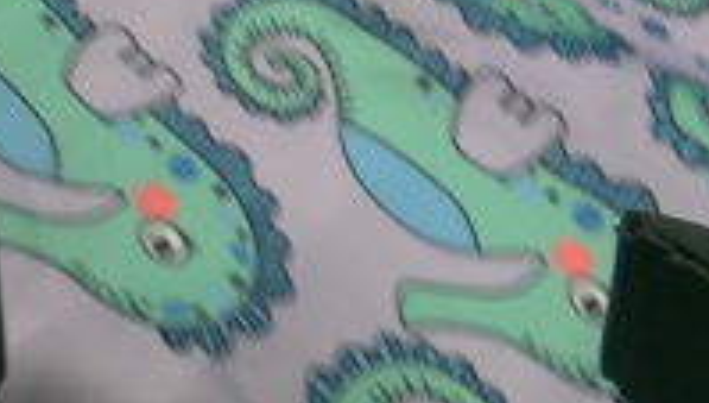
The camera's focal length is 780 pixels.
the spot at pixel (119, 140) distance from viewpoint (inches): 6.0
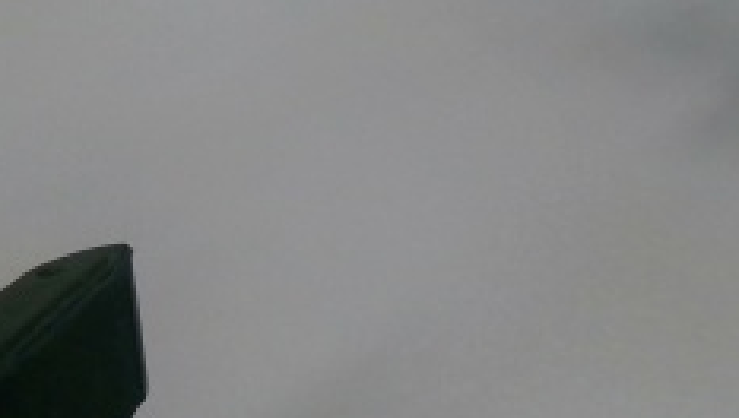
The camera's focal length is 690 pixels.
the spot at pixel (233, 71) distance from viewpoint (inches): 13.7
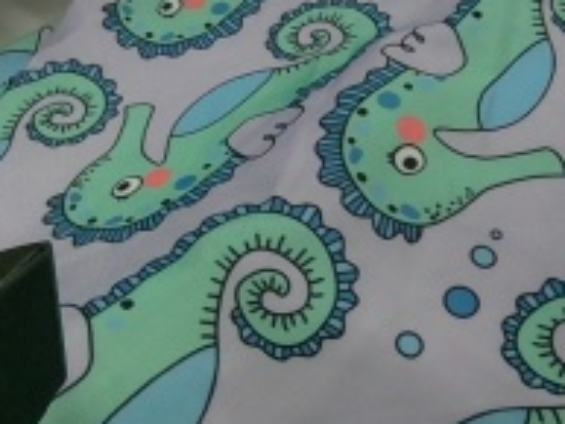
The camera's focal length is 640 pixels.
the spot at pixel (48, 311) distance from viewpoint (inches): 3.5
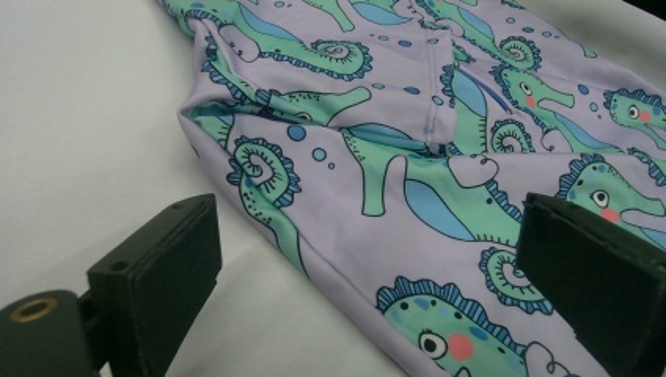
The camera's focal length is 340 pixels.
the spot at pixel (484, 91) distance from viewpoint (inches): 7.5
